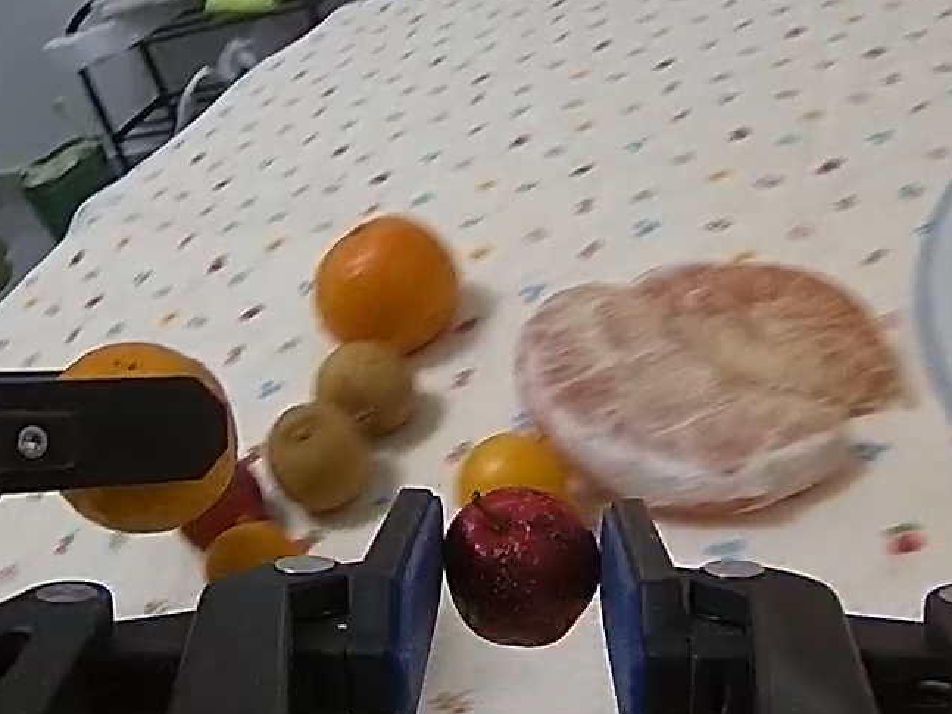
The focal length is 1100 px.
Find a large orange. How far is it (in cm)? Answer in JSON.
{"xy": [387, 283], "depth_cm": 30.7}
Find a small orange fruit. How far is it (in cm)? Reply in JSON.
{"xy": [501, 449], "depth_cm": 23.8}
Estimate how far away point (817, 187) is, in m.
0.34
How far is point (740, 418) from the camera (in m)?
0.23
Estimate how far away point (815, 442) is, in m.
0.23
